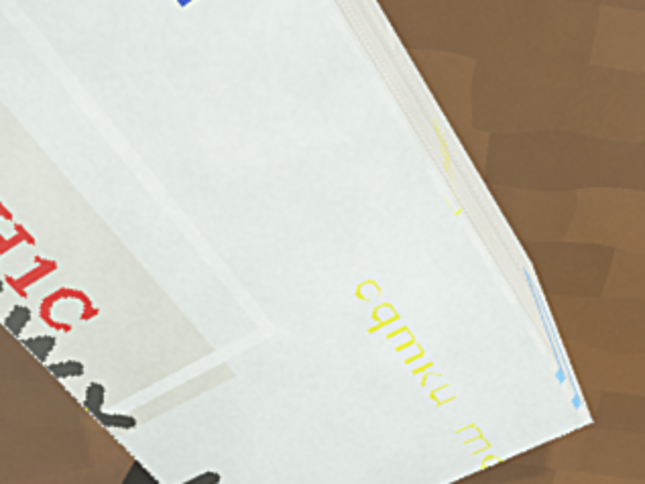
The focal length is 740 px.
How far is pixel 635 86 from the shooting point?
11.1 centimetres

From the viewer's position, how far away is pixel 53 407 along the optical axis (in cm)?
14.7

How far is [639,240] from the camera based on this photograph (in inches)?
4.81

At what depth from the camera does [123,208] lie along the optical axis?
3.10 inches

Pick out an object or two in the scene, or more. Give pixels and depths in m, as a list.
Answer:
- box [163,173]: 0.077 m

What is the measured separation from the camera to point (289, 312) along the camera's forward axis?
8.3 cm
